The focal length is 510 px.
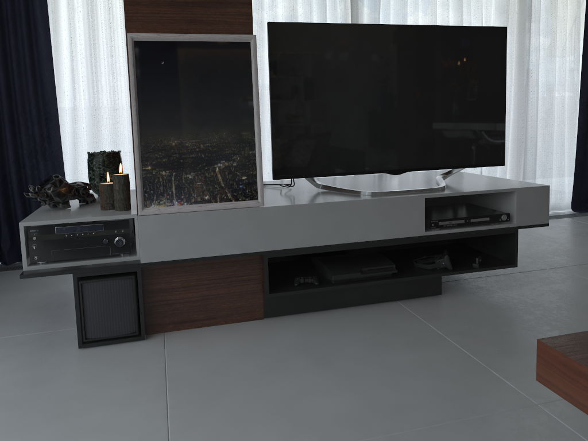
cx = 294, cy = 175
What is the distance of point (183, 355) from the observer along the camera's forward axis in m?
1.88

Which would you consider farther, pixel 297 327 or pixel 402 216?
pixel 402 216

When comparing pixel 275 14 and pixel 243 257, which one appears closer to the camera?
pixel 243 257

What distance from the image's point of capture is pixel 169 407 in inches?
60.7

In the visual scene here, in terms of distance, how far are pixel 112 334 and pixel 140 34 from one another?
3.85ft

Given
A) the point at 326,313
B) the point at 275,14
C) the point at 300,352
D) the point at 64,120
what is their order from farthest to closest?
the point at 275,14
the point at 64,120
the point at 326,313
the point at 300,352

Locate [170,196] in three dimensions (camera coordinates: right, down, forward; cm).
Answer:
(-49, 8, 201)

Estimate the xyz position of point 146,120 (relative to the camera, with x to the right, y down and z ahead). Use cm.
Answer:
(-57, -21, 197)

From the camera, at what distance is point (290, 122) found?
2.30m

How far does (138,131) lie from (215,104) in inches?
12.4

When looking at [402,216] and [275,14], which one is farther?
[275,14]

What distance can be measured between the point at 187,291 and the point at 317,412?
0.83m

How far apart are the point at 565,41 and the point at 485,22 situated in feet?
2.54

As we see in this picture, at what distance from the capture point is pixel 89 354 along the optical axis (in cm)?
192

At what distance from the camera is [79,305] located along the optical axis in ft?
6.41

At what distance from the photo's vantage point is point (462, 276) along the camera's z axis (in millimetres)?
2706

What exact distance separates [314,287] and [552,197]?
3.06 m

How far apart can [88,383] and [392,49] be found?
6.14 feet

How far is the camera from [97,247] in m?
2.00

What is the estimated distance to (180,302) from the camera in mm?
2101

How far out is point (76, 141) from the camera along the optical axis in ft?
10.9

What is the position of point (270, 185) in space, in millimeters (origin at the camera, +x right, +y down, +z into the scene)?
(-128, 53, 2719)

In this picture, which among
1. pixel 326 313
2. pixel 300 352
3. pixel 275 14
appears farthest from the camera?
pixel 275 14
